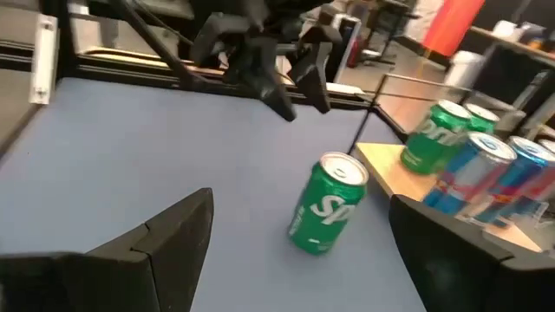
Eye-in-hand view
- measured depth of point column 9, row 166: 337 mm
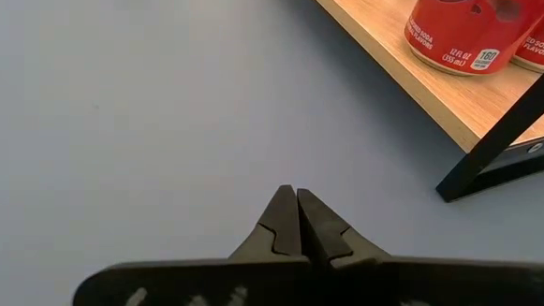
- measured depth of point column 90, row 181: 142 mm
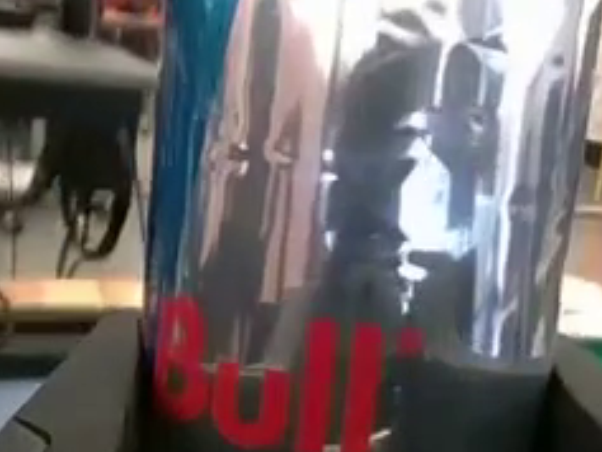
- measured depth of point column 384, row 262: 77 mm
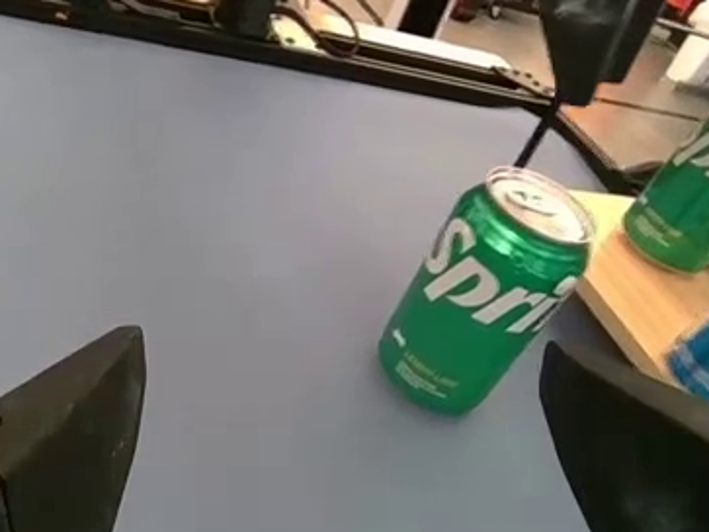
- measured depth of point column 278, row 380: 314 mm
